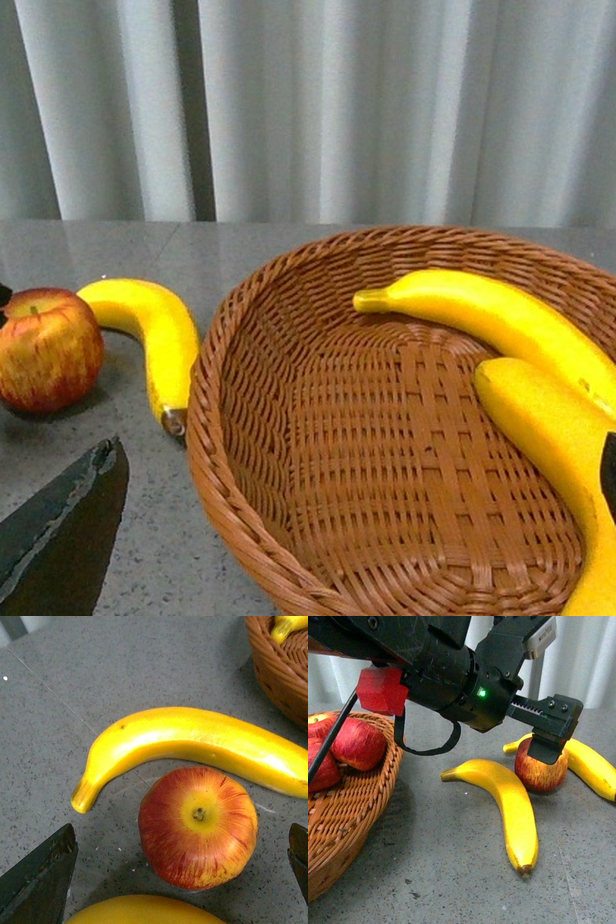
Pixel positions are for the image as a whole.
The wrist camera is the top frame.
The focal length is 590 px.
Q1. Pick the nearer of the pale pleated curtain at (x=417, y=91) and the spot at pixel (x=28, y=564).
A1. the spot at pixel (x=28, y=564)

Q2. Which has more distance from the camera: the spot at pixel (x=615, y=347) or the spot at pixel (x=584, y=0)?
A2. the spot at pixel (x=584, y=0)

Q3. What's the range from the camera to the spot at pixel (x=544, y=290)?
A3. 15.7in

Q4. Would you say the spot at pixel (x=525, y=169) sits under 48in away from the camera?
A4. yes

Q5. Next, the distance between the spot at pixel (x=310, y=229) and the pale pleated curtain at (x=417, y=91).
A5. 7.1in

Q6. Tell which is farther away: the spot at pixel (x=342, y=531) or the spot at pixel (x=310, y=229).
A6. the spot at pixel (x=310, y=229)

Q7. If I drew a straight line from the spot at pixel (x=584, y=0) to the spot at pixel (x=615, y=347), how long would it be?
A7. 14.9in

